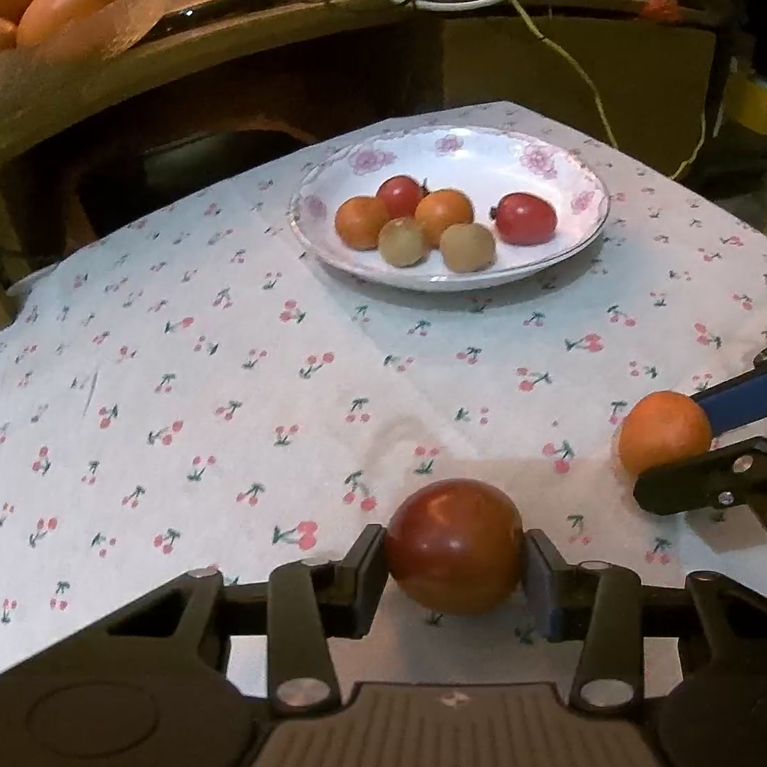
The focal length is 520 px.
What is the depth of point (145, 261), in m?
0.299
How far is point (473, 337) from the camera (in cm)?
24.8
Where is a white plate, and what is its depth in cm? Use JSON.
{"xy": [450, 146], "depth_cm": 33.0}
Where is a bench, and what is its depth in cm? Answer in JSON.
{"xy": [173, 382], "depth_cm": 23.3}
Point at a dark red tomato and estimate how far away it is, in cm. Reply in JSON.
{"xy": [454, 545], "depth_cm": 13.3}
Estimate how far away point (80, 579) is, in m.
0.166
